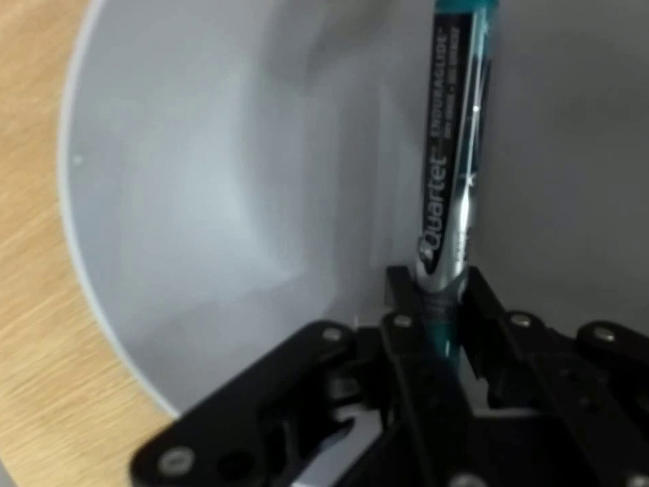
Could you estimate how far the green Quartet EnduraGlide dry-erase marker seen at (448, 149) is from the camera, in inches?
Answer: Approximately 5.3 in.
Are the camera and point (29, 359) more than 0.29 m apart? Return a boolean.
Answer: False
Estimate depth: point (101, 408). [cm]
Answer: Approximately 21.9 cm.
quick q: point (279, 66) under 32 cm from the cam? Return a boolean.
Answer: True
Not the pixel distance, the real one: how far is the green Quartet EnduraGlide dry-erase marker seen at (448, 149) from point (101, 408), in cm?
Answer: Approximately 18.3 cm.
